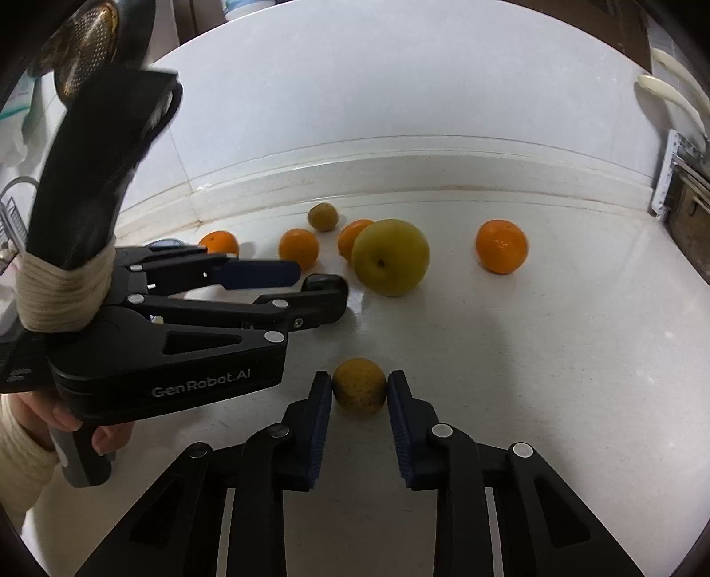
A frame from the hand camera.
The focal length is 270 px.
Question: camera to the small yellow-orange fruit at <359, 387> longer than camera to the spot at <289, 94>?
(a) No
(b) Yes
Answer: a

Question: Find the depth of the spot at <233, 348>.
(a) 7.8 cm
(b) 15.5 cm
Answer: a

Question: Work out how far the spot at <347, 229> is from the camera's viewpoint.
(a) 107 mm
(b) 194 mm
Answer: b

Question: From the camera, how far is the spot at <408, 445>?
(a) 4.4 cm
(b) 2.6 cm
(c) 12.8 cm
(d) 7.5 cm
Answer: d

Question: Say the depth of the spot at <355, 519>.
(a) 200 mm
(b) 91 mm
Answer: b

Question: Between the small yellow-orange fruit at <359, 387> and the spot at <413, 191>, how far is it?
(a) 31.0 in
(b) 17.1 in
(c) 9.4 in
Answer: c

